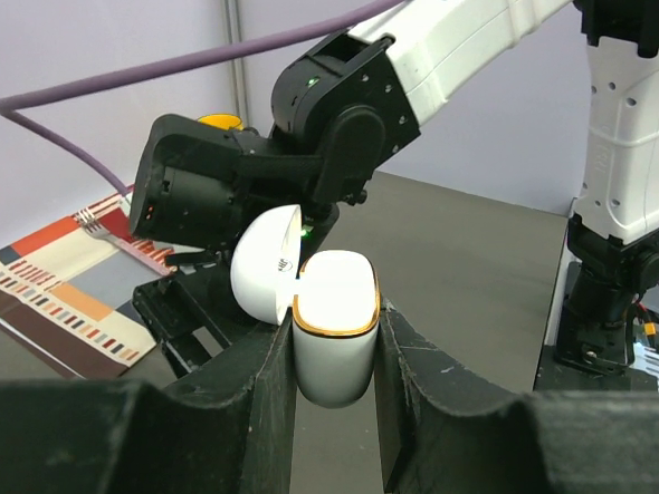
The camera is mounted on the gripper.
[request] Depth reading at point (511, 259) (centimeters)? Tell me briefly.
[reply] That's 62.9 cm.
[request] Depth reading at point (273, 492) (centimeters)? Tell me briefly.
[reply] That's 8.4 cm.
[request] Depth reading at point (221, 201) (centimeters)? Tell me briefly.
[reply] That's 23.6 cm.
[request] Depth reading at point (268, 155) (centimeters)? Tell me briefly.
[reply] That's 23.9 cm.
